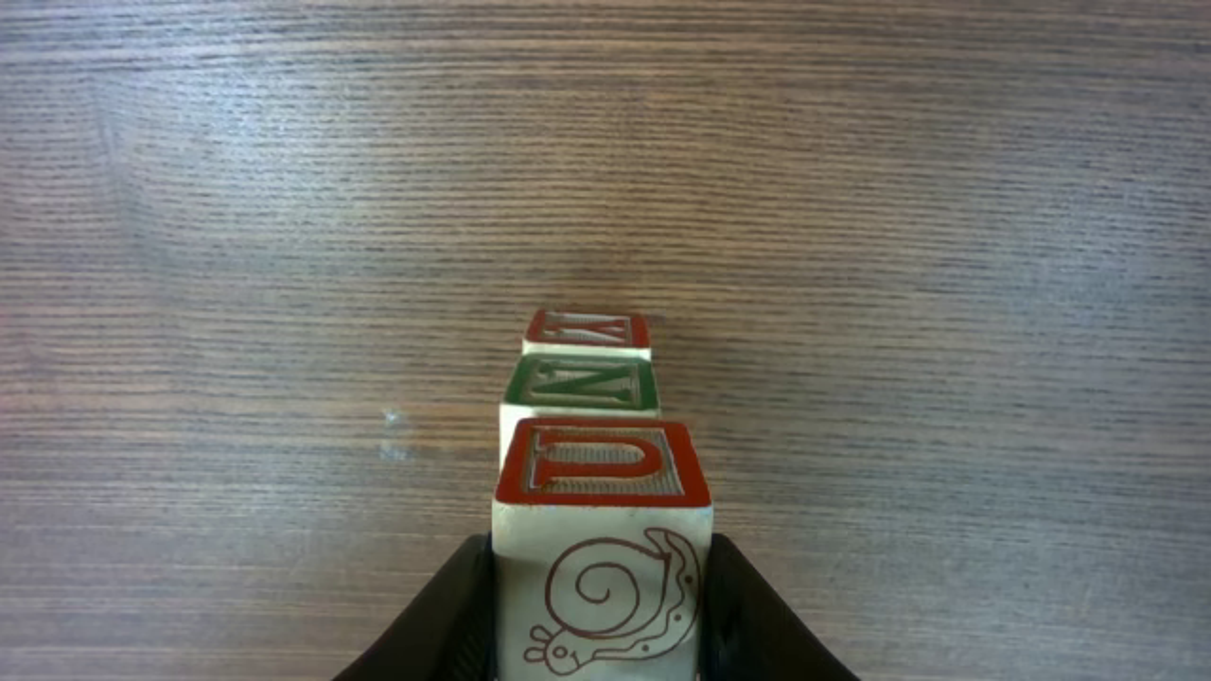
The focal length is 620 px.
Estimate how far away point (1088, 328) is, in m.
0.171
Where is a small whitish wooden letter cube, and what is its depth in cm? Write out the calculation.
Position in the image: (602, 513)
Edge pixels: (494, 549), (708, 549)
Size in pixels = 708 − 494 = 214 px
Actual size ≈ 2.9 cm
Depth = focal length × actual size / size in pixels = 620 × 2.9 / 214 = 8.4 cm
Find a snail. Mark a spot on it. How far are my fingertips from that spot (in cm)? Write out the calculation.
Where the fingertips would meet: at (598, 564), depth ≈ 9.5 cm
Snail: at (619, 583), depth ≈ 8.3 cm
Ahead = object depth − fingertip depth = 8.3 − 9.5 = -1.2 cm
Right of the fingertips ≈ 0.3 cm
Down from the fingertips ≈ -0.2 cm
Straight-line distance = √(ahead² + right² + down²) = √((-1.2)² + 0.3² + (-0.2)²) = 1.3 cm
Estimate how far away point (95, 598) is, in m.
0.203
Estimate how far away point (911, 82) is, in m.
0.152
